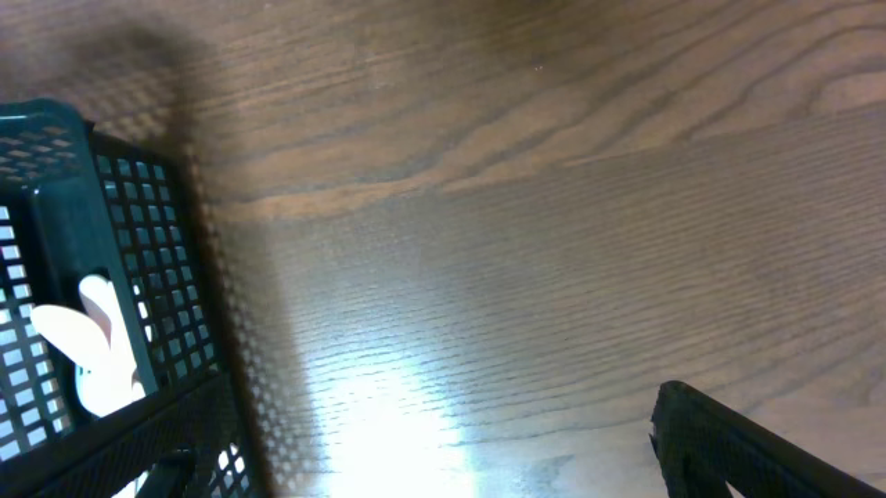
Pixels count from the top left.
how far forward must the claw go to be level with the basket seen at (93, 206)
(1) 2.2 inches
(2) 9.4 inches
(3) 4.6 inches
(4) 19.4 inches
(3) 4.6 inches

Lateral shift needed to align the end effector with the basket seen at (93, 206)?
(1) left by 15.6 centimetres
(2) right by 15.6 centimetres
(1) left by 15.6 centimetres

